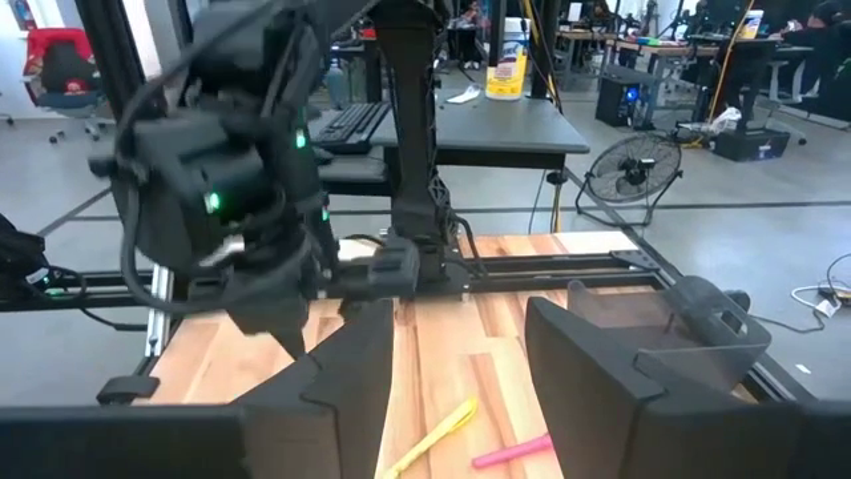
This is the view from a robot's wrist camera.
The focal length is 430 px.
The distance from the fingertips to the pink marker at pixel x=495, y=457 is 37.7 cm.
